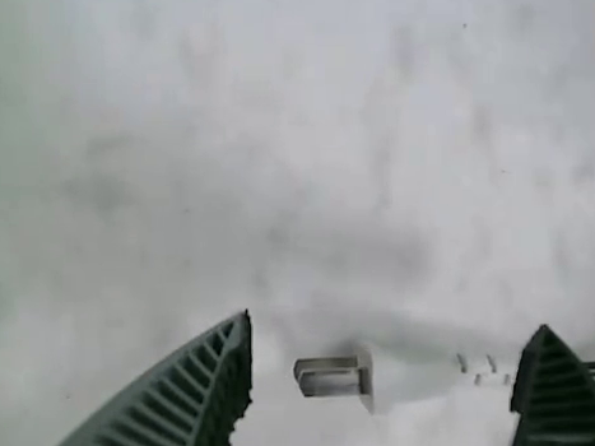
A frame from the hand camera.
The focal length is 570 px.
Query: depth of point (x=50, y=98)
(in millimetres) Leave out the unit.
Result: 141
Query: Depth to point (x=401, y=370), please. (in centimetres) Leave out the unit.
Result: 13.8
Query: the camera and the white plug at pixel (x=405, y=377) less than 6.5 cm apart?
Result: No.
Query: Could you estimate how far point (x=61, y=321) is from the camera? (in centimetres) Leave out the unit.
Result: 14.6
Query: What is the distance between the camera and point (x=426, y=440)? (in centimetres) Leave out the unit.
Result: 14.9
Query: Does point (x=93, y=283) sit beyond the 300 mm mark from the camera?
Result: No.
